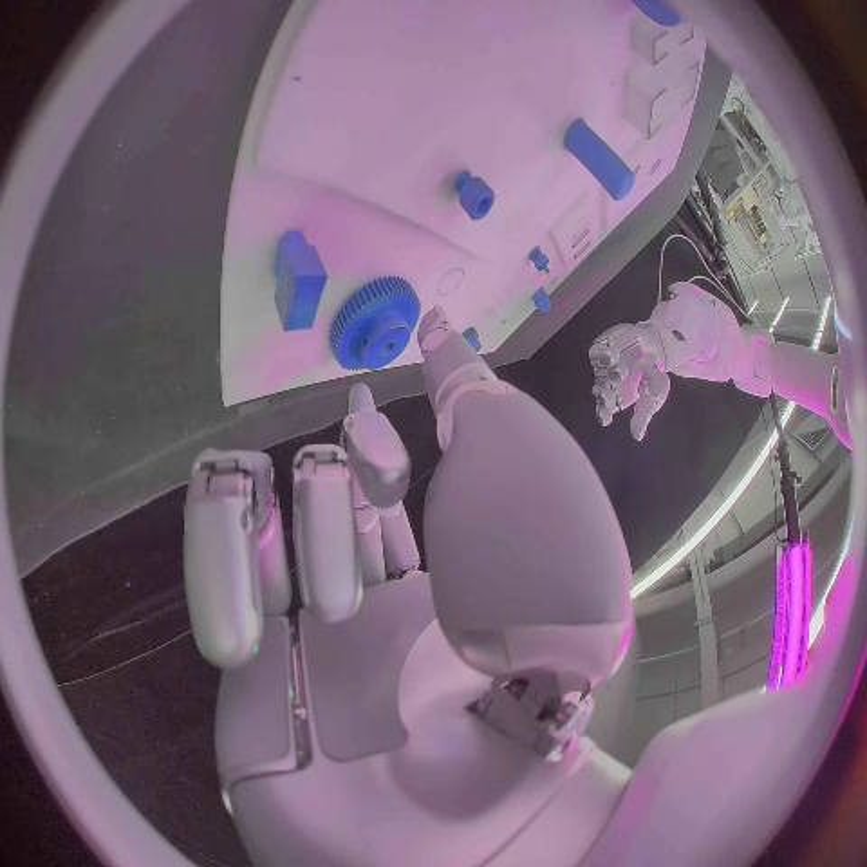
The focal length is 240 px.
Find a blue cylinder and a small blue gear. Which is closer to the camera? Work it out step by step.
Blue cylinder: at (474, 194), depth ≈ 7.7 cm
Small blue gear: at (378, 320), depth ≈ 13.1 cm
Comparison: 7.7 < 13.1
Closer to the camera: blue cylinder
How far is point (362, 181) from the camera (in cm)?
6.4
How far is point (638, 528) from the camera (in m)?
0.88
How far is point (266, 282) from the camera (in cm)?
8.2
